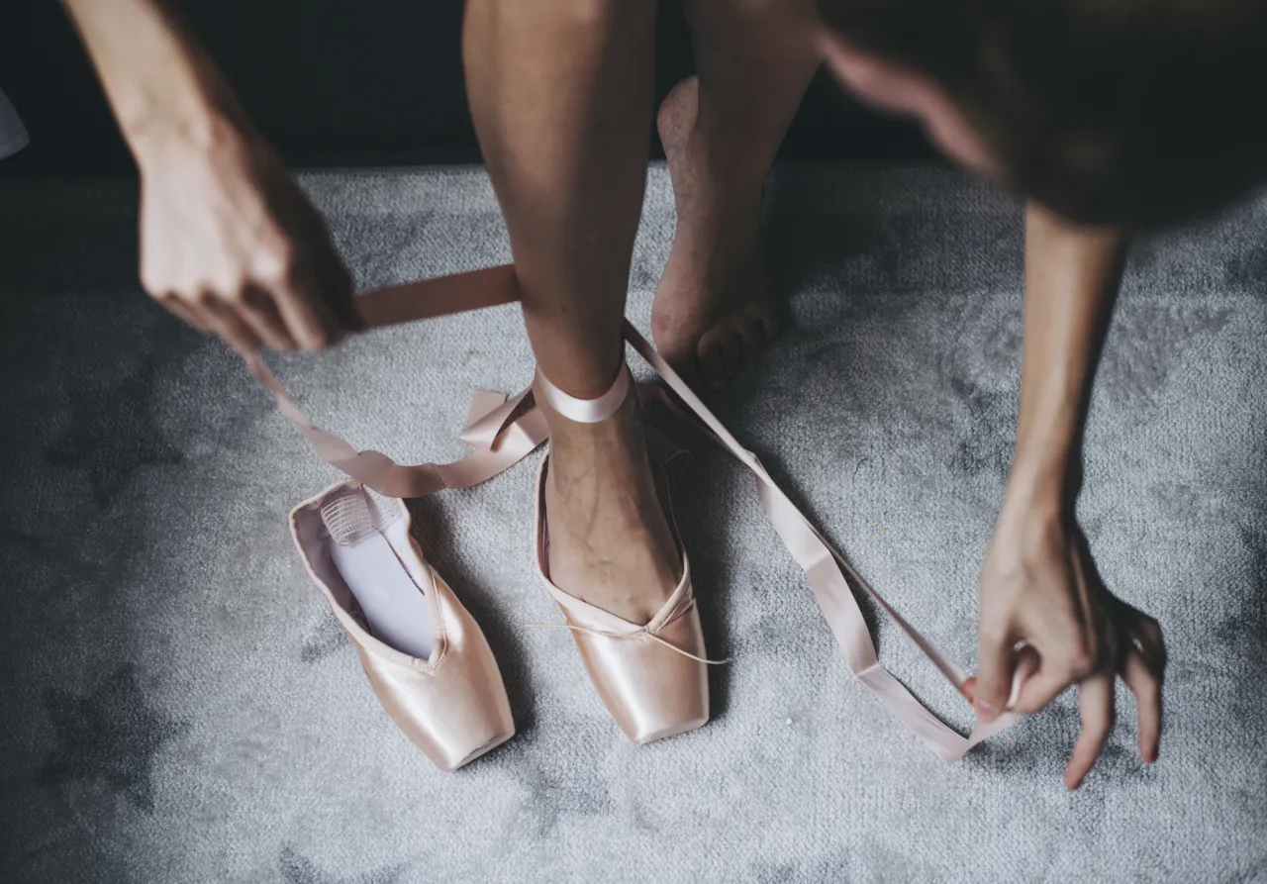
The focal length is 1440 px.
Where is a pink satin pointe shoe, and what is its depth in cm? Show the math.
Pixel: (619, 644)
Endpoints: (539, 374), (666, 736)
Size in the image = √((666 - 539)² + (736 - 374)²) = 384 px
Physical size ≈ 20.0 cm
Distance = focal length × physical size / size in the image = 1440 × 20.0 / 384 = 75.0 cm
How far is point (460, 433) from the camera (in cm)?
83.4
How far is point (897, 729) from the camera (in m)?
0.764
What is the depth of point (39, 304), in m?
0.884
